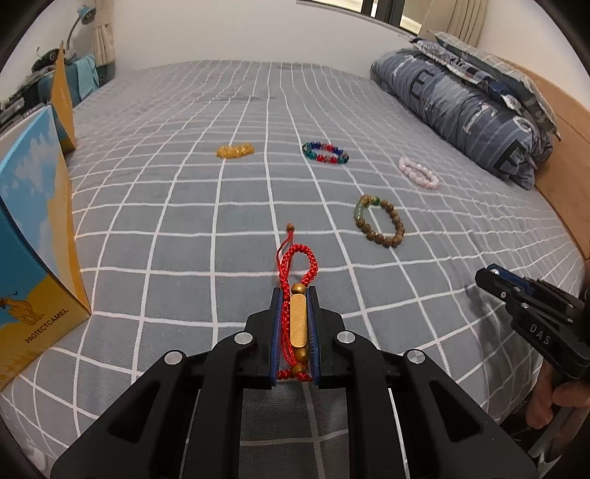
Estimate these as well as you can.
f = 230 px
The spot at pixel [333, 328] sits 0.087 metres from the camera.
The camera sees the spot at pixel [180, 335] at a depth of 0.115 metres.
Measured from the camera, the spot at pixel [392, 335] is 0.129 metres away.
In this image, the depth of the spot at pixel [396, 252] is roughly 0.186 metres.
Measured from the camera, the farther of the spot at pixel [317, 204] and the spot at pixel [320, 273] is the spot at pixel [317, 204].
